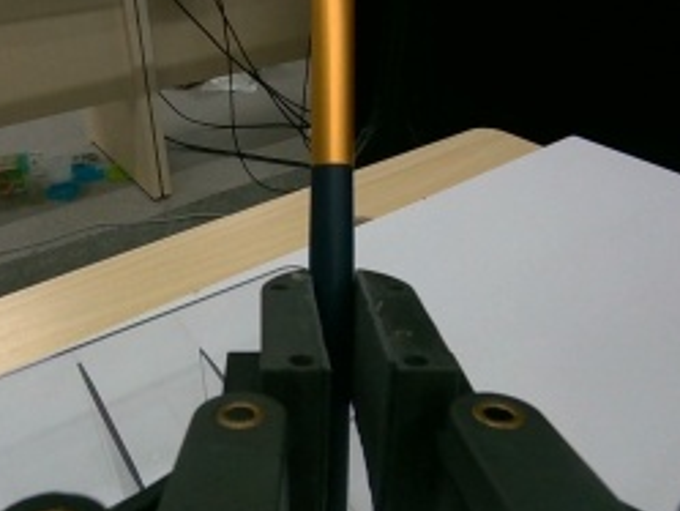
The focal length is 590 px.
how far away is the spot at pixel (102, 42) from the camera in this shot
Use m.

1.47 m

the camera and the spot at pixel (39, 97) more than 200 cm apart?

No

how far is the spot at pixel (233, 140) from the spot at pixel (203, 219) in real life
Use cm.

54 cm

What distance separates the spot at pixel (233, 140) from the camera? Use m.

2.16 m

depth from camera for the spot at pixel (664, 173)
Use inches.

20 in

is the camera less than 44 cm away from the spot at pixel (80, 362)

Yes

